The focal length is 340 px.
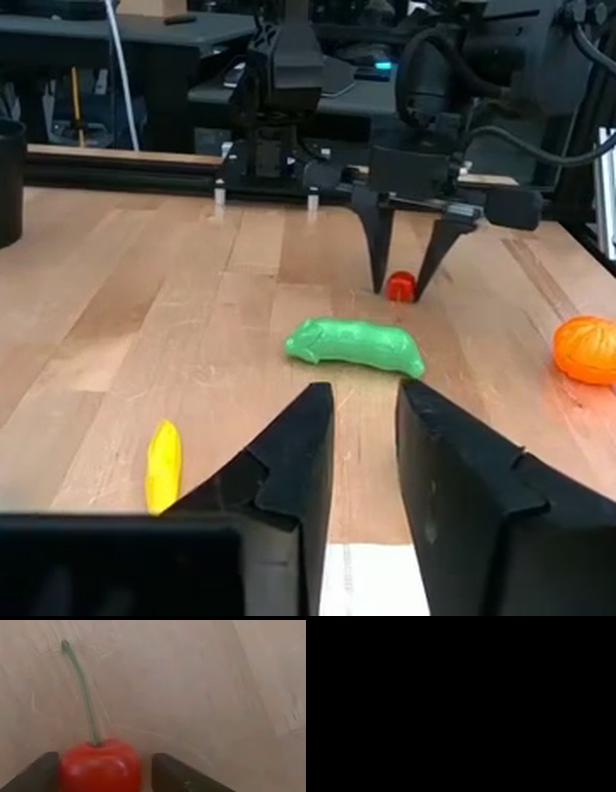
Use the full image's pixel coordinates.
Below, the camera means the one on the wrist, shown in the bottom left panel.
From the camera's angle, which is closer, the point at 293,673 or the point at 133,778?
the point at 133,778

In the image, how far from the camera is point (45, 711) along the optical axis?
10.7 cm

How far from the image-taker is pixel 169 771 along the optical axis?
99 millimetres

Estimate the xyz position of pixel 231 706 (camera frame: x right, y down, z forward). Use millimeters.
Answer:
(25, 0, 118)

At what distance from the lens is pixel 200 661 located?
0.115m

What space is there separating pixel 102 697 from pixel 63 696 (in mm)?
13

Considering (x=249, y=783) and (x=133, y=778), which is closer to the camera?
(x=133, y=778)

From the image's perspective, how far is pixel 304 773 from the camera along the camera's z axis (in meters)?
0.123

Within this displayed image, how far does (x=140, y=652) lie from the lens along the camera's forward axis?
4.39 inches

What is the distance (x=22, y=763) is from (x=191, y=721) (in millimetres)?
58

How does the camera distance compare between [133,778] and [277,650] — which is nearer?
[133,778]

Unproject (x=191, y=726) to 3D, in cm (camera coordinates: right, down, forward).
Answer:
(1.2, 0.7, 11.6)

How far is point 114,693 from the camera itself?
0.364ft

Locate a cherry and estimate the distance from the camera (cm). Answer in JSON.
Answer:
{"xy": [100, 781], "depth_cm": 9.2}

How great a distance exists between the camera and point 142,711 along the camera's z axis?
113 mm

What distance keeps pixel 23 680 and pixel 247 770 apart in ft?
0.260

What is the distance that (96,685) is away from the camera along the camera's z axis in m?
0.110
